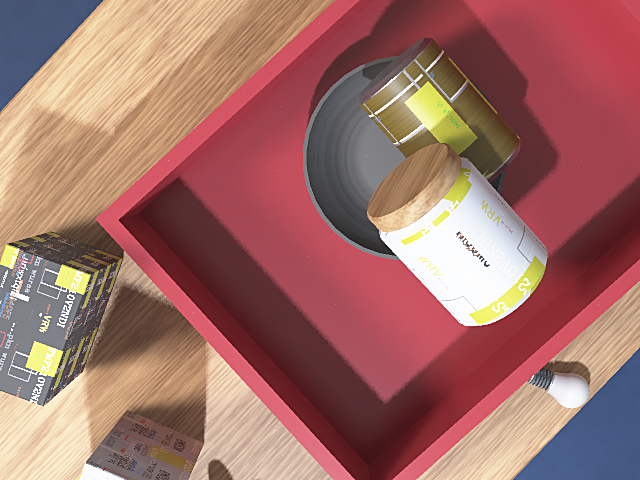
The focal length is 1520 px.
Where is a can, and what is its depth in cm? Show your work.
Location: (438, 110)
Edge pixels: (389, 64), (492, 180)
Span in pixels = sqrt((492 - 389)^2 + (180 - 64)^2) = 155 px
Real span: about 11.6 cm
Distance from the camera = focal length * real span / span in pixels = 1520 * 11.6 / 155 = 113.8 cm
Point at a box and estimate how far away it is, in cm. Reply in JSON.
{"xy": [50, 312], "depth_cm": 106.2}
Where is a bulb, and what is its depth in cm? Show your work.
Location: (562, 387)
Edge pixels: (553, 395), (568, 373)
Span in pixels = sqrt((568 - 553)^2 + (395 - 373)^2) = 27 px
Real span: about 2.2 cm
Distance from the camera = focal length * real span / span in pixels = 1520 * 2.2 / 27 = 123.9 cm
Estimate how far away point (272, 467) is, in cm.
123.9
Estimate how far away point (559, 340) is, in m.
1.111
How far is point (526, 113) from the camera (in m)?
1.218
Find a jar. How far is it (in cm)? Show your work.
Location: (458, 235)
Edge pixels: (395, 168), (521, 302)
Span in pixels = sqrt((521 - 395)^2 + (302 - 168)^2) = 184 px
Real span: about 13.3 cm
Distance from the camera = focal length * real span / span in pixels = 1520 * 13.3 / 184 = 109.9 cm
